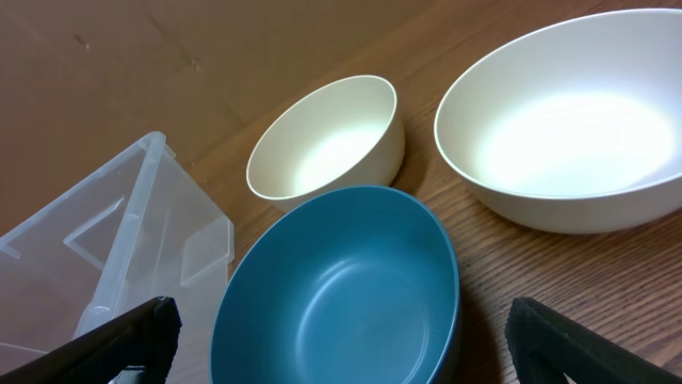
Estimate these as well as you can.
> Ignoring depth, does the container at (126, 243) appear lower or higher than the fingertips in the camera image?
higher
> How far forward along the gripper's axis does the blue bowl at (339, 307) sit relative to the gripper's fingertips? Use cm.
13.3 centimetres
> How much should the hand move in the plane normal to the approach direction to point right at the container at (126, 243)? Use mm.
141 millimetres left; 56 millimetres down
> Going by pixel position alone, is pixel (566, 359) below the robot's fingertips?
yes
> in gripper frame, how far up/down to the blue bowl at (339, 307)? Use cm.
12.1 centimetres down
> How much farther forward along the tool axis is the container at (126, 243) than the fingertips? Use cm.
12.0 centimetres
